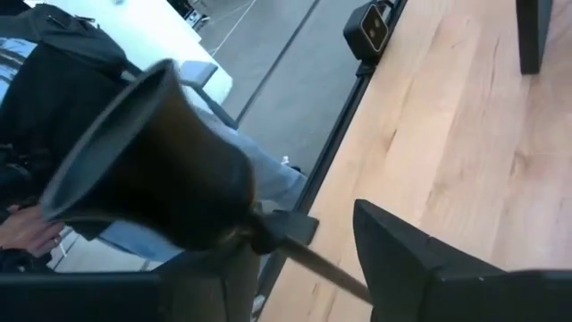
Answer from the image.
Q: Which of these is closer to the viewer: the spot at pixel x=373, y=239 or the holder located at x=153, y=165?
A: Should be the holder located at x=153, y=165.
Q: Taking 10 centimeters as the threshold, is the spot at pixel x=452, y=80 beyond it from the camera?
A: yes
